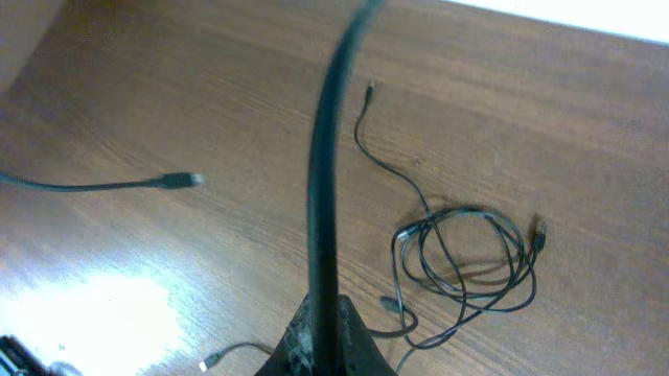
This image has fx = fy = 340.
Q: Not the pixel distance, the real one: how far is the surface at (397, 242) from the surface at (355, 297)? No need to be exact.
A: 3 inches
Q: Could you check which is nearer to the camera, the surface at (397, 242) or the surface at (250, 139)?
A: The surface at (397, 242)
Q: Depth to the surface at (407, 351), please. No need to be exact.
A: 15 inches
Q: What is the depth value of the surface at (47, 359)? No need to be exact.
A: 20 inches
Q: Estimate the depth separation of the surface at (215, 126) relative to the surface at (355, 297). No need to be exact.
A: 5 inches
Q: Estimate how far the surface at (47, 359) lies from the surface at (407, 351) in the physical scene. No need to be exact.
A: 21 inches
Q: What depth would a depth sensor at the camera report for the surface at (463, 218)? No need to be exact.
A: 16 inches
